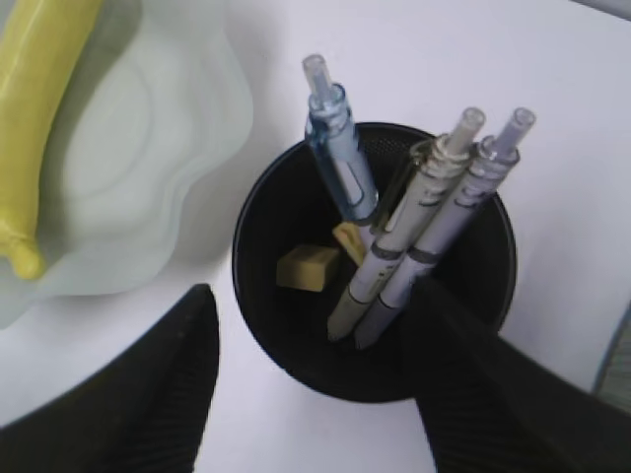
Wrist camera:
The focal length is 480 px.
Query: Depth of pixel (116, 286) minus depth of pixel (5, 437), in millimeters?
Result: 138mm
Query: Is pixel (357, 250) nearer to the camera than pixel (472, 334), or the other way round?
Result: pixel (472, 334)
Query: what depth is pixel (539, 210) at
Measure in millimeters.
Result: 233mm
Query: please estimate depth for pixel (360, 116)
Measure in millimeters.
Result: 251mm
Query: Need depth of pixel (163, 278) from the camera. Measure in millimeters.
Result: 243mm
